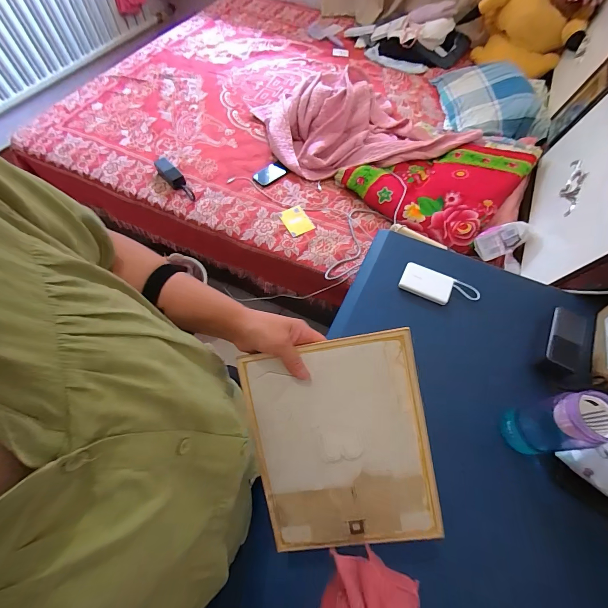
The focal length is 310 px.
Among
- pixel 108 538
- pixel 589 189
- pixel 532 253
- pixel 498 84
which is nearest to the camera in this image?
pixel 108 538

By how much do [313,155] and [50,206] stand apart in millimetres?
1262

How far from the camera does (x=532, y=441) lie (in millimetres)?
513

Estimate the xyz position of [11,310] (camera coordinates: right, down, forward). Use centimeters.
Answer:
(-16.3, 0.3, 17.1)

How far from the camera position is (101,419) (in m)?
0.19

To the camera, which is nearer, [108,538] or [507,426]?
[108,538]

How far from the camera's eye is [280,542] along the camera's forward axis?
40.2 cm

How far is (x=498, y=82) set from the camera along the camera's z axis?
64.01 inches

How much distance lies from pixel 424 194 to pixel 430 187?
4.4 cm

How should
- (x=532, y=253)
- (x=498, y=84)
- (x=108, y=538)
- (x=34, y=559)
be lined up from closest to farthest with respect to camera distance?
1. (x=34, y=559)
2. (x=108, y=538)
3. (x=532, y=253)
4. (x=498, y=84)

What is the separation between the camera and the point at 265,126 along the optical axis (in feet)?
5.09

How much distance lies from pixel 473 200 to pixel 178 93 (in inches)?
65.17

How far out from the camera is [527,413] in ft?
1.75

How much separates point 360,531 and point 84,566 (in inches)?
12.55

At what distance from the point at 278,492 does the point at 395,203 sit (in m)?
1.07

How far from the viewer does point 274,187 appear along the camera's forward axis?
1319mm

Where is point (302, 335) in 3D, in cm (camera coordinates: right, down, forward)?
(-0.2, 3.7, 37.0)

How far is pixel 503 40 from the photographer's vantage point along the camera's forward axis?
1915 mm

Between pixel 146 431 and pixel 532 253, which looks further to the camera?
pixel 532 253

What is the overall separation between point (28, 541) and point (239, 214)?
1186 millimetres

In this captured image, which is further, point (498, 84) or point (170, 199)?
point (498, 84)

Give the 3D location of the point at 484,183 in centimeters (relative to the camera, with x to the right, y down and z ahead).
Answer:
(66.9, -44.6, 114.0)

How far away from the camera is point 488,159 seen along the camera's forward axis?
1.22 m
